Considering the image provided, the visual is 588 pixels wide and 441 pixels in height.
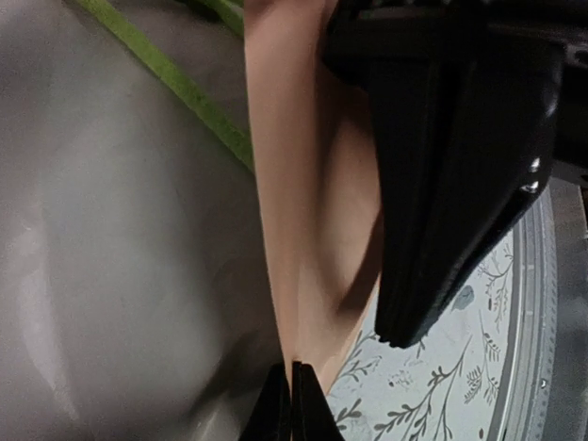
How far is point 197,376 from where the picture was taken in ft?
0.275

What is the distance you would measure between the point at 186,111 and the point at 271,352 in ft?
0.281

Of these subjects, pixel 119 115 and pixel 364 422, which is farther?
pixel 364 422

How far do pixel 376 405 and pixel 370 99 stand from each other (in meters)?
0.115

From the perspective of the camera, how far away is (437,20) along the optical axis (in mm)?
64

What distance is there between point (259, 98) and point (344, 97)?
0.040 meters

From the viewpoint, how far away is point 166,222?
0.296ft

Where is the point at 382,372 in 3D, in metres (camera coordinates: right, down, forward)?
(0.037, 0.063, 0.120)

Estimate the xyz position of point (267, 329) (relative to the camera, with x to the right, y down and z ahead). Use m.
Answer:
(-0.009, 0.035, 0.099)

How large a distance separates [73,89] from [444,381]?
0.204 m

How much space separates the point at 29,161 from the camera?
71 mm

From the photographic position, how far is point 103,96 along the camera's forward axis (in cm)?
8.7

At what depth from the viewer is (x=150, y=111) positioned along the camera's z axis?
0.095 m

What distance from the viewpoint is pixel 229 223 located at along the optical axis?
10.1cm

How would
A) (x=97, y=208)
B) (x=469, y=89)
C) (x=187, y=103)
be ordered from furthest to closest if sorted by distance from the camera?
(x=187, y=103) → (x=97, y=208) → (x=469, y=89)

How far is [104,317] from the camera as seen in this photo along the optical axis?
0.244ft

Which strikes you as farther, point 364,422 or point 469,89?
point 364,422
